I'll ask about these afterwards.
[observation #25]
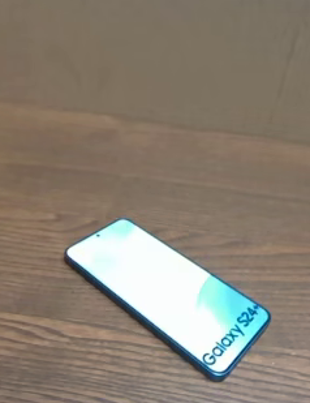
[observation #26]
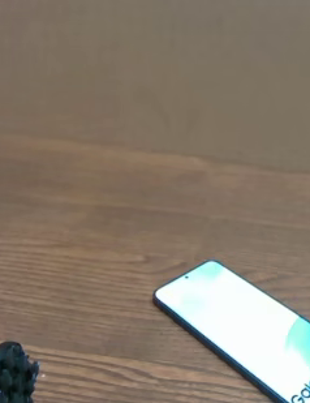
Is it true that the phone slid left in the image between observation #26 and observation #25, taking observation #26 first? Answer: Yes.
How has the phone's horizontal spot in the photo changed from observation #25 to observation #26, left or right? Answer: Right.
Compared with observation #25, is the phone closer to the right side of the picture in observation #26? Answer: Yes.
